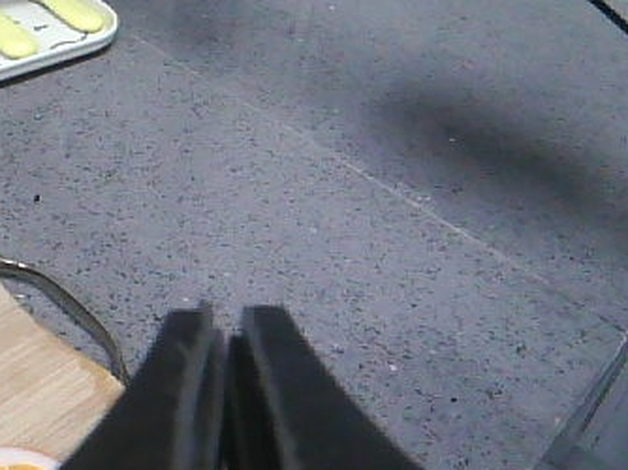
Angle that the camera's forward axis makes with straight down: 52°
